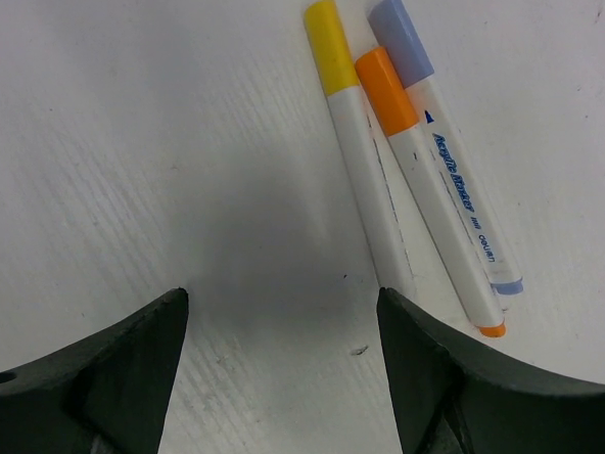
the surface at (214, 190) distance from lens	15.0 centimeters
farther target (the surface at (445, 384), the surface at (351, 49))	the surface at (351, 49)
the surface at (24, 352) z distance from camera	15.2 centimeters
